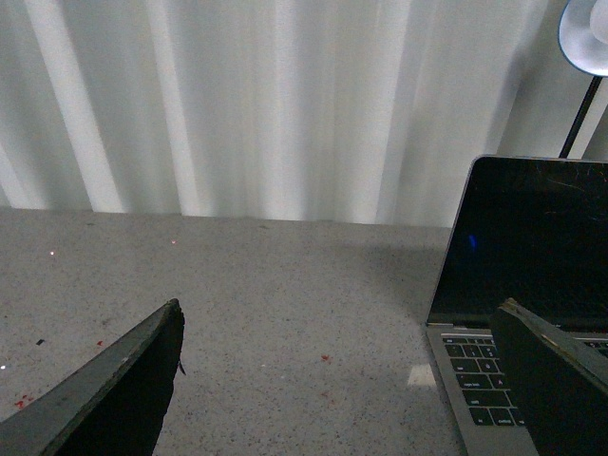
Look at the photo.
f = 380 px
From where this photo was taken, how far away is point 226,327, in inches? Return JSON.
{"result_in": 16.9}
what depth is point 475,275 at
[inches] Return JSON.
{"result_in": 15.8}
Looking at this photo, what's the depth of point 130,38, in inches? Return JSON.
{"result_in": 20.5}
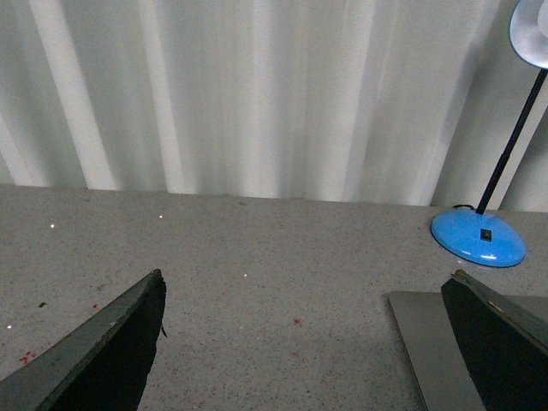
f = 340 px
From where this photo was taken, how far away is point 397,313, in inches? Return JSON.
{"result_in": 16.3}
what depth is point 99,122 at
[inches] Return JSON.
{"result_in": 22.5}
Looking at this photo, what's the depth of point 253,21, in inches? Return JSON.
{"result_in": 19.0}
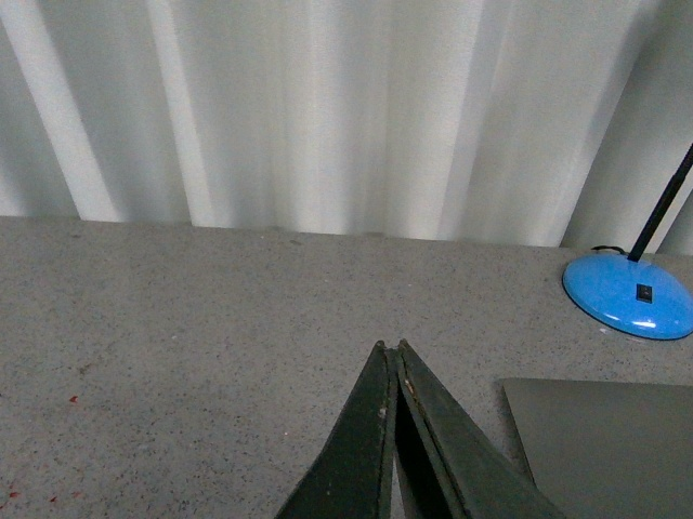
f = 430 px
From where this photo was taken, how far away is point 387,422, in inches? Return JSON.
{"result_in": 2.9}
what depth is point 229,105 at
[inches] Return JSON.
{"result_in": 19.6}
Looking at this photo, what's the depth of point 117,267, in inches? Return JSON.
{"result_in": 19.5}
